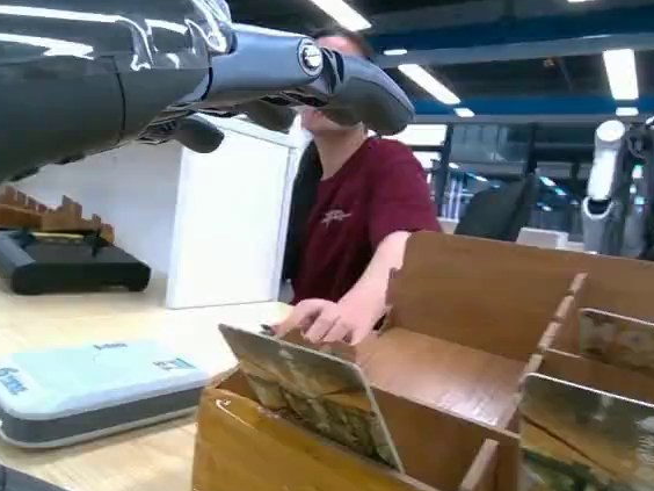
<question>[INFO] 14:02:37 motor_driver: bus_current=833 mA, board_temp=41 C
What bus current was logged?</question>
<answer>833 mA</answer>
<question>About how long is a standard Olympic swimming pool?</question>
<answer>50 metres</answer>
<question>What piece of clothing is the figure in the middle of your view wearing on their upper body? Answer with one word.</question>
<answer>T-shirt</answer>
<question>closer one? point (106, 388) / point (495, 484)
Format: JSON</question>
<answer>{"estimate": "point (495, 484)"}</answer>
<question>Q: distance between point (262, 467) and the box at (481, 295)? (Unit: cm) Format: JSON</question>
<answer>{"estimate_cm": 15.7}</answer>
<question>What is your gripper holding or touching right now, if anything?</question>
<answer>Nothing, as far as I can see.</answer>
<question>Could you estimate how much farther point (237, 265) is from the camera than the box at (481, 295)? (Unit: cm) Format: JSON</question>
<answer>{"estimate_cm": 39.9}</answer>
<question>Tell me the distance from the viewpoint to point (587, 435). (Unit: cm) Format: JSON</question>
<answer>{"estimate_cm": 11.8}</answer>
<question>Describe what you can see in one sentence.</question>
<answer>A person in a dark red T-shirt reaches toward a wooden box with compartments holding cards on a light table, with a shiny black robotic hand above.</answer>
